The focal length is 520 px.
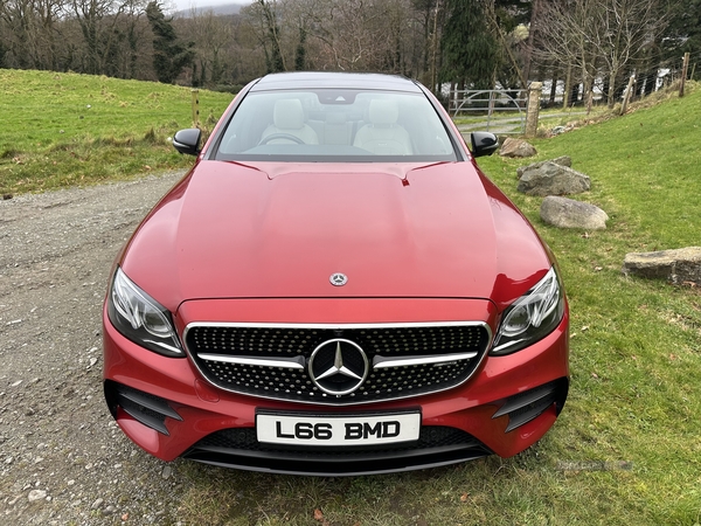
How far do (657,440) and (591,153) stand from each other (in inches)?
370

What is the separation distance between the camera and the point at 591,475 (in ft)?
6.78

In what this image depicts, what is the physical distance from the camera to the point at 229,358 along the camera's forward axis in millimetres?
1652

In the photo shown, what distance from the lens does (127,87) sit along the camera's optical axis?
26.0m

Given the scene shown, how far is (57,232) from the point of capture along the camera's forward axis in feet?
17.0

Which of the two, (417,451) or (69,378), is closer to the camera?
(417,451)

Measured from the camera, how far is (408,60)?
40469 millimetres

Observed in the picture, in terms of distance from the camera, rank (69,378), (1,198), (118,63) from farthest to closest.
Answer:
(118,63) → (1,198) → (69,378)

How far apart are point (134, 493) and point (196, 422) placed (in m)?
0.55

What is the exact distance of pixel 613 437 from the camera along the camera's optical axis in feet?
7.48

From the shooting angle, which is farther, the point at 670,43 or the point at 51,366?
the point at 670,43

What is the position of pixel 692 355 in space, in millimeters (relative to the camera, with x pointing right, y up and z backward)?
(1934, -526, -2965)

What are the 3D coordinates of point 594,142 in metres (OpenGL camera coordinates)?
(5.55, 2.75, -11.93)

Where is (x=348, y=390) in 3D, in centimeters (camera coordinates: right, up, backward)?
(-1, -40, -162)

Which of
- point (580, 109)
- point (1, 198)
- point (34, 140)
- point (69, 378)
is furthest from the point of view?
point (580, 109)

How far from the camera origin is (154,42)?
44.1 m

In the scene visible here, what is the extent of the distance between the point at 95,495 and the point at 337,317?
1.21 m

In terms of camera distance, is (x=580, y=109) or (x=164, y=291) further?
(x=580, y=109)

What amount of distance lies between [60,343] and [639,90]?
3874cm

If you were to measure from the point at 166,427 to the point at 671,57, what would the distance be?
35042 millimetres

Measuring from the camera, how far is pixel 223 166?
260 centimetres

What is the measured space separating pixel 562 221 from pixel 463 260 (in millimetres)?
4146

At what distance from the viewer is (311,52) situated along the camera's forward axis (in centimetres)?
3631
